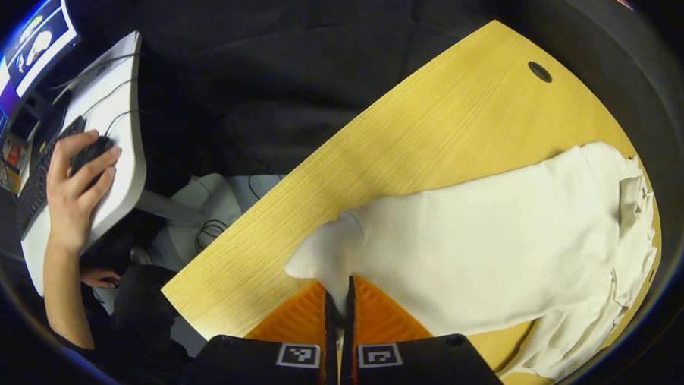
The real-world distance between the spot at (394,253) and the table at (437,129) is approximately 14.6 centimeters.
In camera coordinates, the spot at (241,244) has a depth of 19.6 centimeters.
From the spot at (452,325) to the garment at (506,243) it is 9.8 centimeters.
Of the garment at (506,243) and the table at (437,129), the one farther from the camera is the table.
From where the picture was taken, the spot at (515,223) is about 19.0 centimeters away.
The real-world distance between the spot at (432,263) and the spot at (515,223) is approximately 9.8 centimeters.
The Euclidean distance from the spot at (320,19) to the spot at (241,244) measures 55.4 centimeters.
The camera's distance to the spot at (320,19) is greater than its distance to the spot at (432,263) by 24.1 centimeters.
